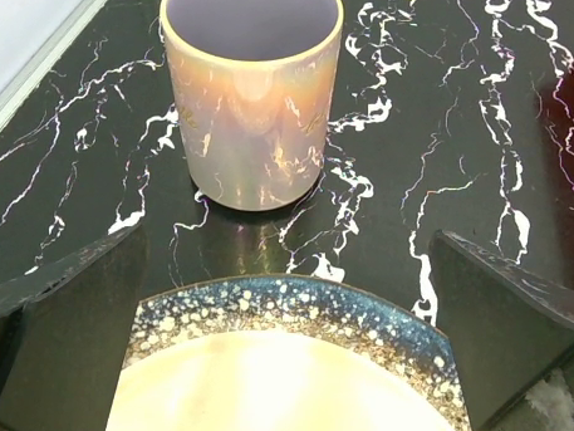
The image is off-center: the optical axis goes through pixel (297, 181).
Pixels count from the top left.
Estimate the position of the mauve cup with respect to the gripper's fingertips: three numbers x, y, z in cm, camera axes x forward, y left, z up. (12.4, 2.3, 10.6)
